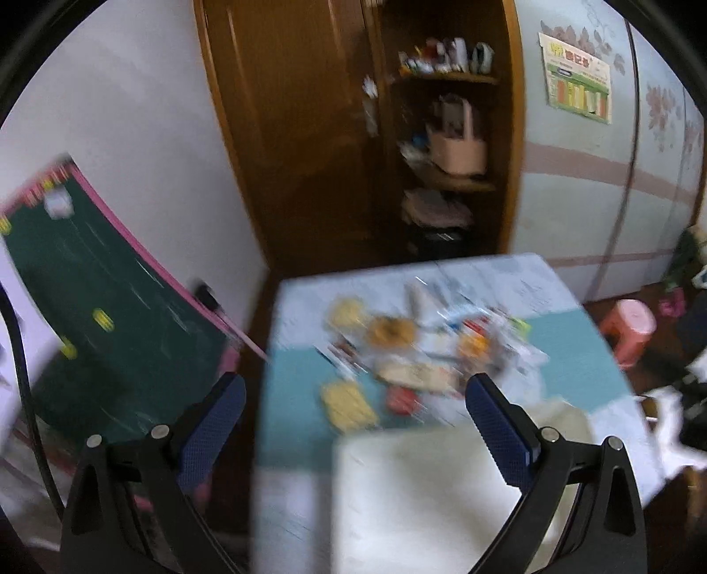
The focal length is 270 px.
For my depth test, please say which of point (155, 152) and point (373, 213) is the farther object. Return JSON.

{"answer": "point (373, 213)"}

Any idea how far point (360, 164) is from point (326, 213)? In inches, please. Return JSON.

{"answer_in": 14}

Now find how far point (365, 91) is from point (155, 152). In inches, please. Return JSON.

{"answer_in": 40}

Estimate depth: point (326, 213). In inches, please. Return JSON.

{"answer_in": 61}

Tell me how far into the scene point (366, 319) sits, measured from the camera. In inches, please. Return JSON.

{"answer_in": 20}

What depth does the camera see point (360, 164) at? In inches, please. Return JSON.

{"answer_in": 53}

Tell me how far into the scene point (361, 100) sits, measured from the camera. In inches, please. Return JSON.

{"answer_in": 43}

Where along the depth axis is point (365, 91), counting from the camera? In inches, please. Return JSON.

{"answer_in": 42}

